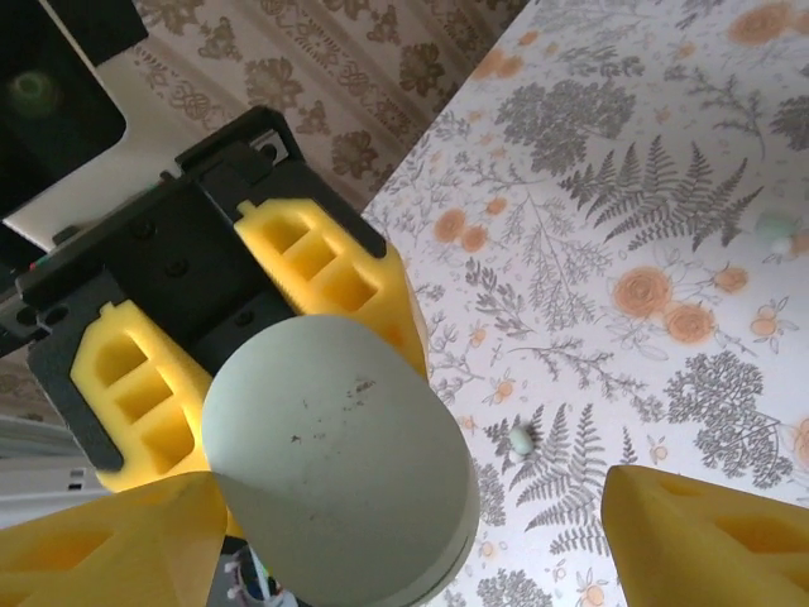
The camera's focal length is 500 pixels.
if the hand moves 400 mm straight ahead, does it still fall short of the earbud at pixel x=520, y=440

no

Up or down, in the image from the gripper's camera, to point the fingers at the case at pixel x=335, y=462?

up

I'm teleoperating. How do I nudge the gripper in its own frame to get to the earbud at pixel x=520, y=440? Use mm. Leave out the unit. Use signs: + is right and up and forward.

(+85, -178, +221)

